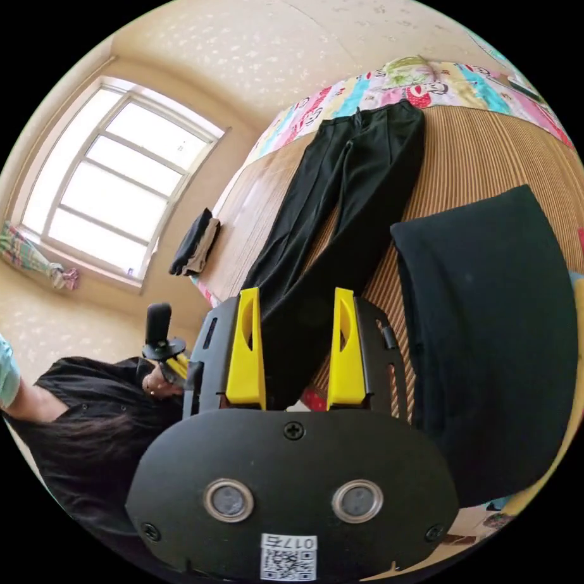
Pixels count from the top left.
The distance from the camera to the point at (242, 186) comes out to 0.98m.
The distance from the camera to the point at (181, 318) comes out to 1.75m.
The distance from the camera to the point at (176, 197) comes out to 1.41m.
